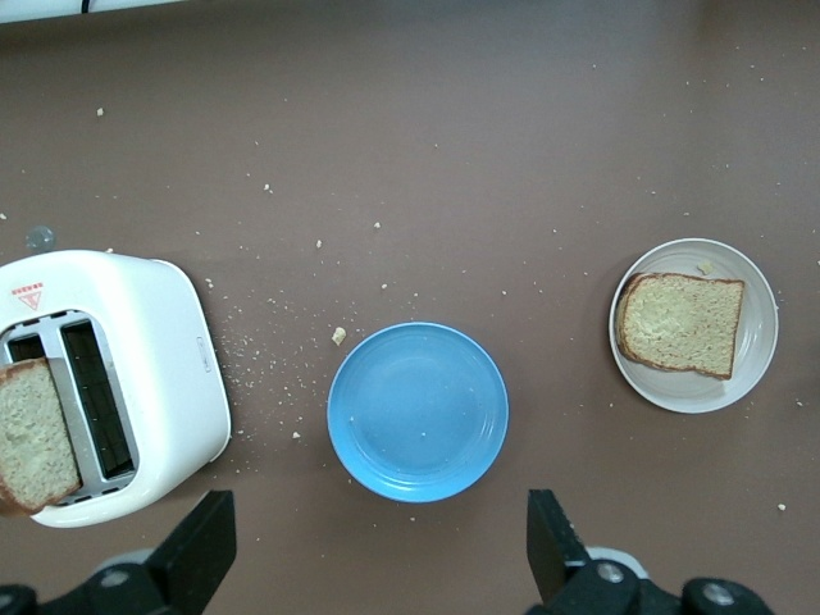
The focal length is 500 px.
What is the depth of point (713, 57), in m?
0.58
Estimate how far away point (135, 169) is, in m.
0.55
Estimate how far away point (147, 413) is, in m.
0.39
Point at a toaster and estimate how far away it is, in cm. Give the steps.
Location: (115, 320)
Edges: (86, 251), (140, 507)
Span in the image = sqrt((140 - 86)**2 + (507 - 251)**2) = 262 px
Actual span ~ 21.0 cm
Depth = focal length * actual span / span in the image = 500 * 21.0 / 262 = 40.1 cm
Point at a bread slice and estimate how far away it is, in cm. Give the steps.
Location: (675, 319)
Edges: (617, 314), (736, 330)
Span in the image = sqrt((736 - 617)**2 + (330 - 314)**2) = 120 px
Actual span ~ 13.9 cm
Depth = focal length * actual span / span in the image = 500 * 13.9 / 120 = 57.9 cm
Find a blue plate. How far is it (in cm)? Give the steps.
Location: (417, 404)
Edges: (328, 412), (508, 412)
Span in the image = 508 - 328 = 180 px
Actual span ~ 19.7 cm
Depth = focal length * actual span / span in the image = 500 * 19.7 / 180 = 54.7 cm
